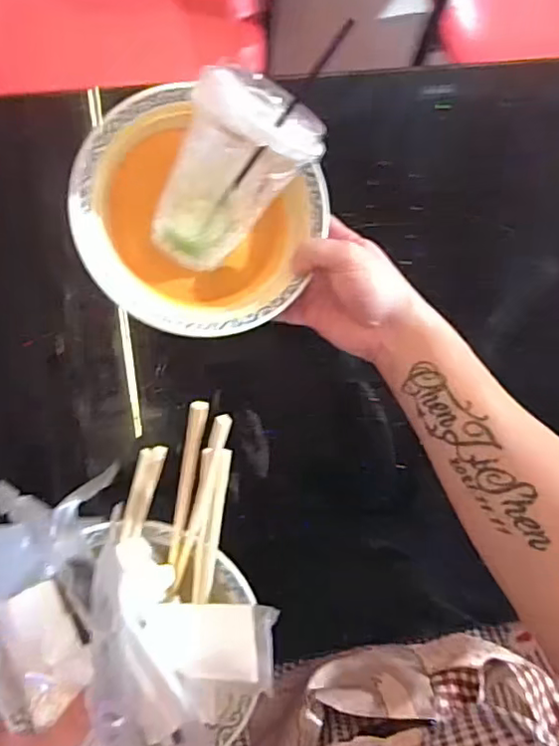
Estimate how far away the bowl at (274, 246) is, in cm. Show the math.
Opposite edges: (67, 209), (330, 209)
True size ≈ 20.4 cm
Apparent size = 330 − 67 = 263 px
Focal length ≈ 580 px
Depth = focal length × true size / apparent size = 580 × 20.4 / 263 = 45.0 cm
